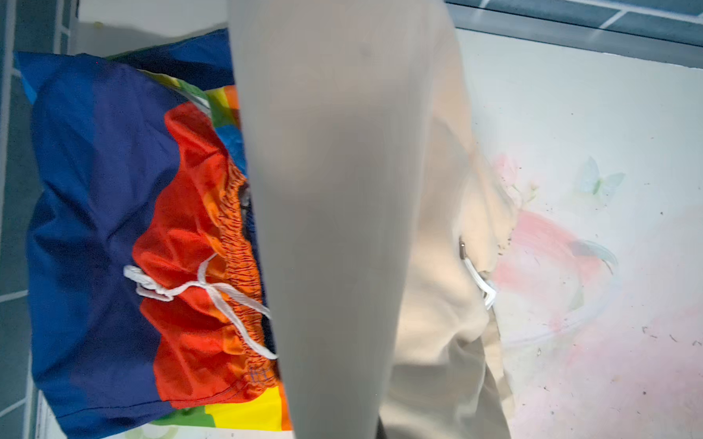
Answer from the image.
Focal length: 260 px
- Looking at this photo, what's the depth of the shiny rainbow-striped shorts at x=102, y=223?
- 239 millimeters.
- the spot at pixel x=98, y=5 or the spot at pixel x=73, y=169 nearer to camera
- The spot at pixel x=73, y=169.
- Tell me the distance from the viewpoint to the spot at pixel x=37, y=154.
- 213 millimeters.
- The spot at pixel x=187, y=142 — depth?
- 227 millimeters.
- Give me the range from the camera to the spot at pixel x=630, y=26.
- 253 millimeters.
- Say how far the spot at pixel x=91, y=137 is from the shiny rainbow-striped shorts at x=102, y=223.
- 71 millimeters.
